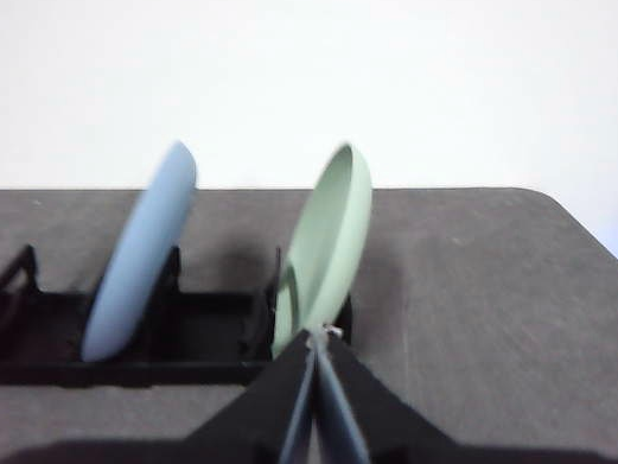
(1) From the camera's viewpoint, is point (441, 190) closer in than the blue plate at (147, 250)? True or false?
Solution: false
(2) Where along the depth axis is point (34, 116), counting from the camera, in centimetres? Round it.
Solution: 76 centimetres from the camera.
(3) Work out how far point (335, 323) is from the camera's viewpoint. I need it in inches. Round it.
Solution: It's about 17 inches away.
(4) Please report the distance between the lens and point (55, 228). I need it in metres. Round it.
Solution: Roughly 0.69 metres from the viewpoint.
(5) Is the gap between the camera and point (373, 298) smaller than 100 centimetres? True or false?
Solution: true
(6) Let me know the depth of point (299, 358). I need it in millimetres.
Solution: 102 millimetres or so.
